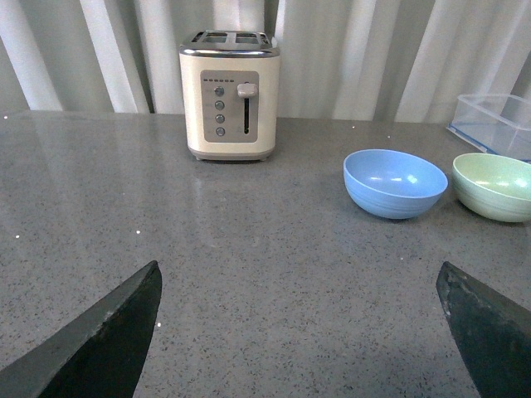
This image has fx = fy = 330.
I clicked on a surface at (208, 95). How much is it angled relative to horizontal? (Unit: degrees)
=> 89°
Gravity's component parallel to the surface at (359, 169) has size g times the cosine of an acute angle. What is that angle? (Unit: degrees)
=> 27°
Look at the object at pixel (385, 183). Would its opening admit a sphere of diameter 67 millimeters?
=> yes
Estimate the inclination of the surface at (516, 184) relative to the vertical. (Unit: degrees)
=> 43°
